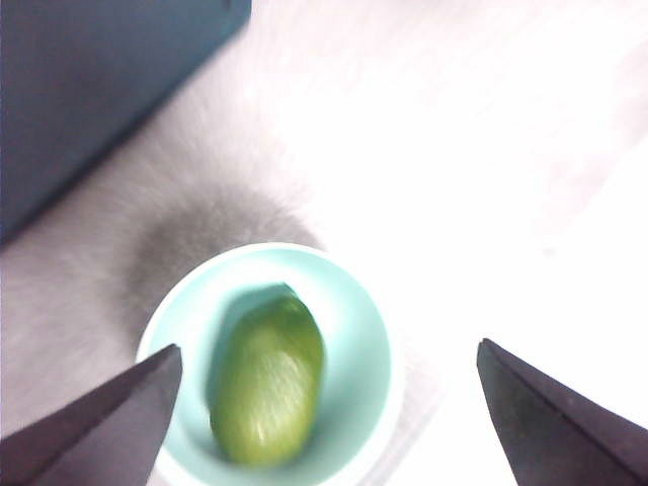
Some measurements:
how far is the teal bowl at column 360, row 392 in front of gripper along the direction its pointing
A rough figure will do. 4 in
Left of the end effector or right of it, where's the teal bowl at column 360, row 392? Right
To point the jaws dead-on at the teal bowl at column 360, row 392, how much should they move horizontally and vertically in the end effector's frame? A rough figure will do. Right 1 in, then down 3 in
